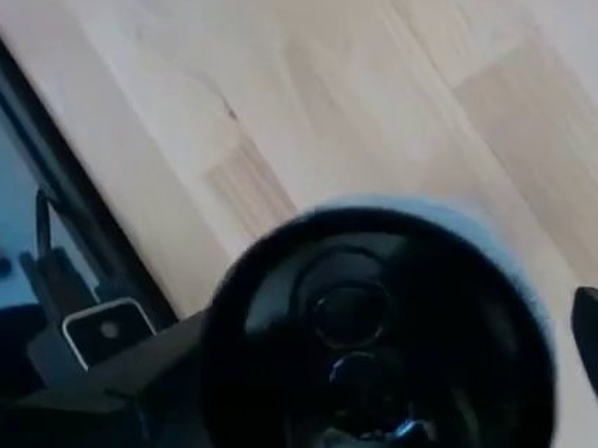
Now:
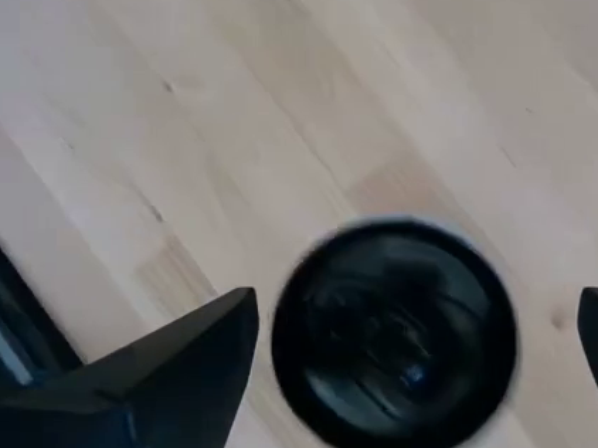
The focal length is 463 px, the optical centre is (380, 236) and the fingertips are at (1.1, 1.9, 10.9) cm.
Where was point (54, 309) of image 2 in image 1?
[119, 210]
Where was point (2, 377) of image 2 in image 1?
[70, 278]
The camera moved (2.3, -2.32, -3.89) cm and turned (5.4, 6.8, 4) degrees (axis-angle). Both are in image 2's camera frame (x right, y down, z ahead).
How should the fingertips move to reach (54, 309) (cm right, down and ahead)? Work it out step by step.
Same point in image 1: (119, 210)
Lens distortion: small
With the camera's turn undone = (119, 210) rotated by (-5.4, -6.8, -4) degrees = (41, 275)
Disparity in y = 275 - 309 = -34 px
Pixels from centre = 275 - 236 = 39 px
Depth = (focal length × move down - pixels from centre × move ahead) / disparity = (463 × (-2.32) - 39 × (-3.89)) / (-34) = (-1074.16 - (-151.71)) / (-34) = -922.45 / (-34) = 27.1 cm
Right of the camera ≈ -19.4 cm
Down from the camera ≈ 4.3 cm
From the fingertips = (right, down, depth) - fingertips = (-19.4, 4.3, 27.1) - (1.1, 1.9, 10.9) = (-20.5, 2.4, 16.2) cm
Would closing now pinch that exact spot? no
